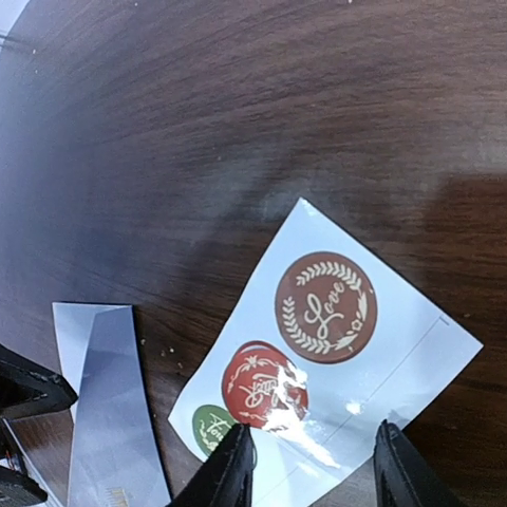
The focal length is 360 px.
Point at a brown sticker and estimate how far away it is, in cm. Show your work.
Position in the image: (325, 300)
Edges: (326, 252), (326, 362)
Apparent size = 362 − 252 = 110 px
Real size ≈ 3.2 cm
Distance = focal length × real size / apparent size = 360 × 3.2 / 110 = 10.5 cm
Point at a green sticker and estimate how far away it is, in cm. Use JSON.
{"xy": [212, 421], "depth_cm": 12.8}
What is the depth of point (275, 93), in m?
0.111
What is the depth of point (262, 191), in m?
0.114
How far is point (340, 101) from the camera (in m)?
0.099
